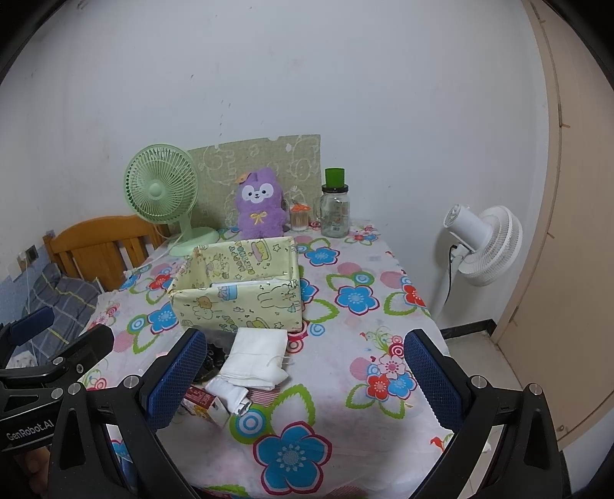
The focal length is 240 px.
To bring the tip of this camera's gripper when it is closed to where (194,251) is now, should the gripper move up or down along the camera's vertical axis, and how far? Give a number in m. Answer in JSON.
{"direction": "up", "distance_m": 0.057}

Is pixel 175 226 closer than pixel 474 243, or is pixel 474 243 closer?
pixel 474 243

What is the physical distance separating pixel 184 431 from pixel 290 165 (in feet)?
2.30

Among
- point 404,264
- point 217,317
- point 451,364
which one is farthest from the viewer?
point 404,264

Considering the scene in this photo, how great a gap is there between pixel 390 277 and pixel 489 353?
113.3 centimetres

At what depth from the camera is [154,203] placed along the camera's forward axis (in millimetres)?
490

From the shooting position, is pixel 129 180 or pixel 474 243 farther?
pixel 474 243

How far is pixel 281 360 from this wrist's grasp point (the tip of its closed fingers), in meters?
0.16

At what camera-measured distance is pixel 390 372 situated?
0.925 feet

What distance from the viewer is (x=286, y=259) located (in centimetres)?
45.3

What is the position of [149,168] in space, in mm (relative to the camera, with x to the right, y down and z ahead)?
(-379, -231, 452)

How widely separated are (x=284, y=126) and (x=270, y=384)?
26.08 inches

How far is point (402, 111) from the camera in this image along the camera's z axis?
0.59 m

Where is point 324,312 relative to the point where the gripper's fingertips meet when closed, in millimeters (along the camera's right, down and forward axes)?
(32, 48, 269)

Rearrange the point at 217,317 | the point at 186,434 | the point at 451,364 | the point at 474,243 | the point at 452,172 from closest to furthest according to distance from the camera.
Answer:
the point at 451,364, the point at 186,434, the point at 217,317, the point at 474,243, the point at 452,172

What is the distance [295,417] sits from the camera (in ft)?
0.78

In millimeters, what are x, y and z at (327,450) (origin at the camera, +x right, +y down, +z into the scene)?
(25, 205, 198)

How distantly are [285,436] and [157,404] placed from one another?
219 millimetres

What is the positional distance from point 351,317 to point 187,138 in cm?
70.9

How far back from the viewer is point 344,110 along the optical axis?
0.59 metres

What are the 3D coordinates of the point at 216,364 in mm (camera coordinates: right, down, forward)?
(-123, 140, 289)

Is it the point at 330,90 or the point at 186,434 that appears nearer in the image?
the point at 186,434

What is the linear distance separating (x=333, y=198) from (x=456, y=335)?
1.13 metres

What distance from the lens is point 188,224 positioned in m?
0.65

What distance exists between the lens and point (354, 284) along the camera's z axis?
46.3cm

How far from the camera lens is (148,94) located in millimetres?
509

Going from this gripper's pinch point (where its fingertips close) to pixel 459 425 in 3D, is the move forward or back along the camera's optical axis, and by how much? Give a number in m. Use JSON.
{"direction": "back", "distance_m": 0.078}
